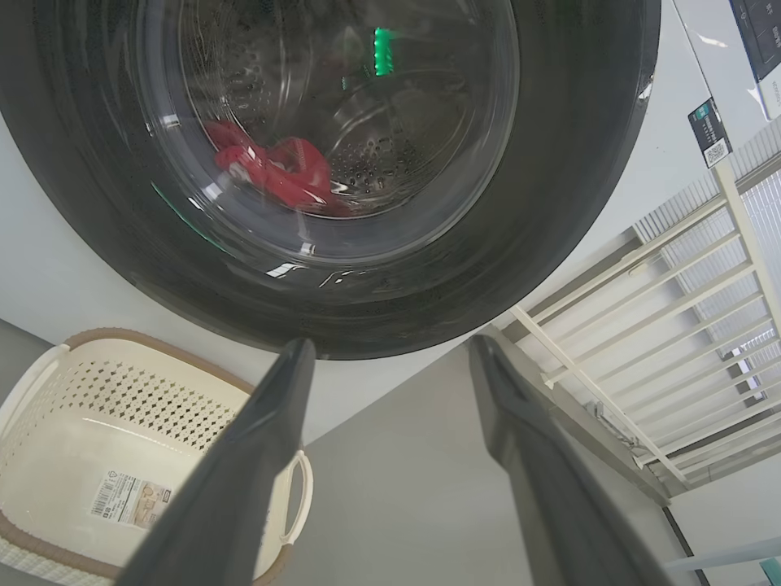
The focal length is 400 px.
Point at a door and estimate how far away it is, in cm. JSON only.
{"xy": [569, 203], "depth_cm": 33.3}
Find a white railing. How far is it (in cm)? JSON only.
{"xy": [719, 285], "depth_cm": 148.9}
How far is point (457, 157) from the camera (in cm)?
37.8
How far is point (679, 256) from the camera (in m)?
1.458
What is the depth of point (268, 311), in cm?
39.2
